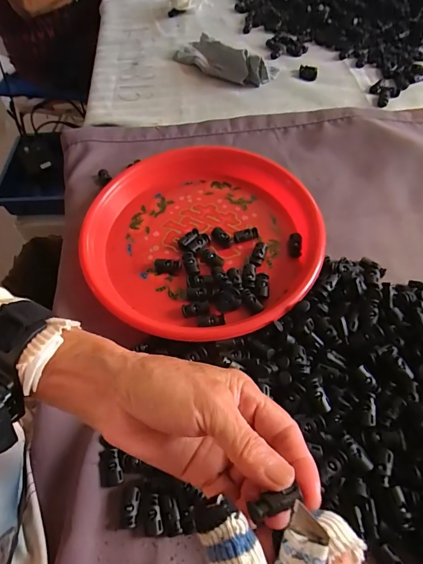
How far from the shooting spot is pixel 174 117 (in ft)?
1.793

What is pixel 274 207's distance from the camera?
1.470 ft

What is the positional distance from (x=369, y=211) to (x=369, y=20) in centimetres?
41.7

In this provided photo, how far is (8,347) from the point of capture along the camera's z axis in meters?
0.226

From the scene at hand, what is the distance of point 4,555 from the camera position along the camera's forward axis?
0.817 feet

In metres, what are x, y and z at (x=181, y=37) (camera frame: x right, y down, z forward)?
(-0.058, -0.455, 0.680)

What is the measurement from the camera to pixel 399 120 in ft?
1.700

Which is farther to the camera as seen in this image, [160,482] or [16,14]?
[16,14]

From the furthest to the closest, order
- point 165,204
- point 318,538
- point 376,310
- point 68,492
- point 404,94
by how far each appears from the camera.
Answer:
point 404,94 > point 165,204 > point 376,310 > point 68,492 > point 318,538

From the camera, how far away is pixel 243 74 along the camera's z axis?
57.7 cm

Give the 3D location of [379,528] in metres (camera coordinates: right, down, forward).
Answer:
(0.120, 0.177, 0.276)

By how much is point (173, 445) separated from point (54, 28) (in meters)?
1.036

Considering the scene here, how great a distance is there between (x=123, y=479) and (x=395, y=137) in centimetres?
50.5

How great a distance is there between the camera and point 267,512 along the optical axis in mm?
180

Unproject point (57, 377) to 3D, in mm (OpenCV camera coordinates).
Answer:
(-95, 59, 227)

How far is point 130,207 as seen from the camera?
449 millimetres

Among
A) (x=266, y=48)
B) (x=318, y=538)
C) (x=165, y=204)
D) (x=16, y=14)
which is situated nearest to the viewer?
(x=318, y=538)

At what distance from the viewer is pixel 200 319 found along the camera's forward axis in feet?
1.203

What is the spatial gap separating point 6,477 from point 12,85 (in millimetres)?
1137

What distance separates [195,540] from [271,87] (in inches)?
23.21

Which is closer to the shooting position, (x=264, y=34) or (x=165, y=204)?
(x=165, y=204)

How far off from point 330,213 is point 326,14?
449mm

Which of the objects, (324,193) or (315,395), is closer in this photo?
(315,395)
